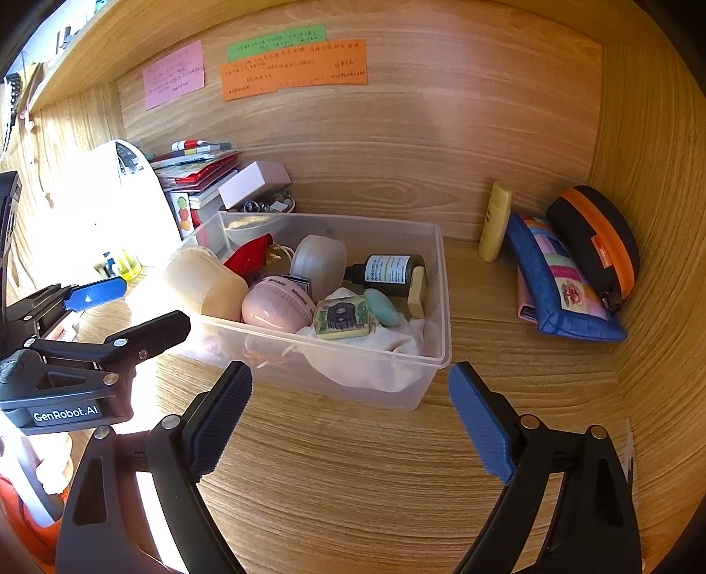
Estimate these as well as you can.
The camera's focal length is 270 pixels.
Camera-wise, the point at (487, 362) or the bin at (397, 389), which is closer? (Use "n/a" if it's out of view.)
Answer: bin at (397, 389)
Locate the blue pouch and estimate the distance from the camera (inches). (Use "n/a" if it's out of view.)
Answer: (561, 287), 7.7 inches
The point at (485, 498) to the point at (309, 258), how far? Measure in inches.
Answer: 9.5
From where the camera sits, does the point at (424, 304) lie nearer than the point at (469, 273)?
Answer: yep
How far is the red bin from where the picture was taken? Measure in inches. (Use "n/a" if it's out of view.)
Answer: n/a
